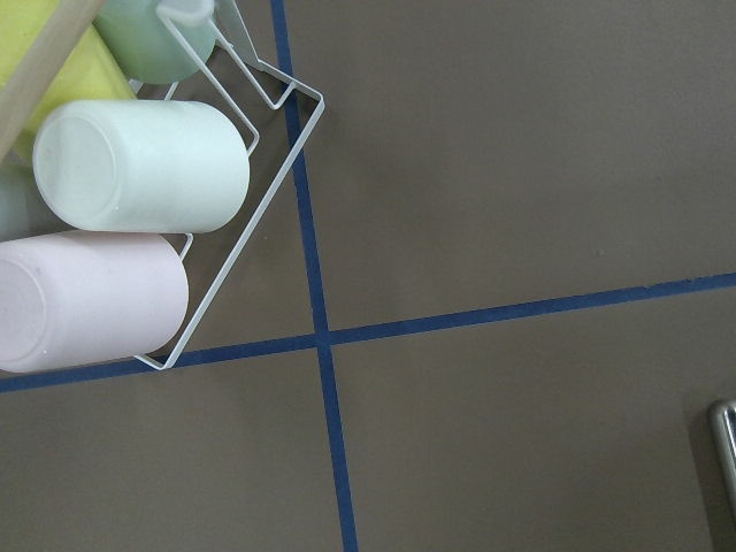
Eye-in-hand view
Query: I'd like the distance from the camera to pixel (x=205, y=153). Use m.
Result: 0.27 m
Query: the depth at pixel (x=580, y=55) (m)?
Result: 0.40 m
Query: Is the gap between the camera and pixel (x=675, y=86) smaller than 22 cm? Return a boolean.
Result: false
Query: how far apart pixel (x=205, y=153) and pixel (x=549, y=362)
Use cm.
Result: 27 cm
